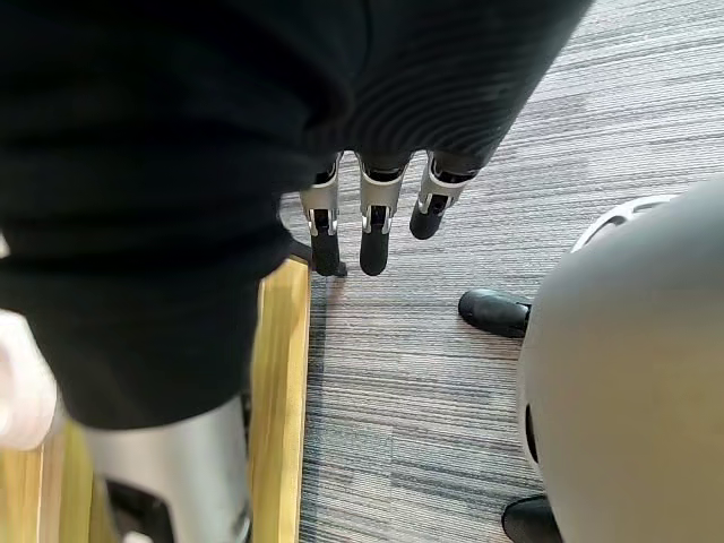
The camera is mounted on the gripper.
What's the distance to the grey floor at pixel (509, 204) from the camera position in cm? No need to be exact. Number only.
53
What's the distance to the point at (382, 222) from the camera position in cm? No need to be exact. Number only.
16
What's the distance to the point at (511, 263) from the camera position in cm? No need to be exact. Number only.
52
What's the distance to the point at (343, 367) from the camera position in cm? No need to be exact. Number only.
62
What's the distance to the point at (34, 144) from the camera position in cm? No need to be exact. Number only.
4
What's the distance to the point at (336, 402) from the camera position in cm? No need to be exact. Number only.
62
How far from the camera would you say the point at (431, 343) is in cm? No need to be exact. Number only.
56
What is the distance between the camera and the point at (516, 519) in cm? No need to be exact. Number only.
47
